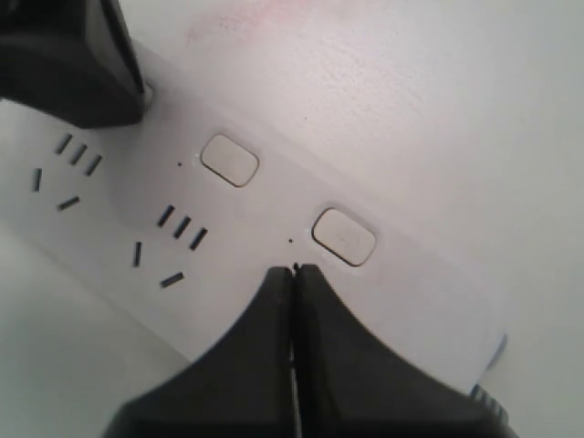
How far back from the lens is the spot at pixel (206, 325)?
Answer: Approx. 15.1 cm.
Say the depth of the spot at pixel (568, 63).
Answer: Approx. 15.2 cm.
So how far away from us is the spot at pixel (401, 385) in this picture?
Answer: Approx. 6.4 cm.
What's the distance to the spot at pixel (69, 307) from the camera position?
Answer: Approx. 16.2 cm.
what depth is the spot at pixel (171, 289) at
Answer: Approx. 15.5 cm.
How far is the spot at pixel (563, 130) from me, looking through this camera?
Answer: Approx. 15.0 cm.
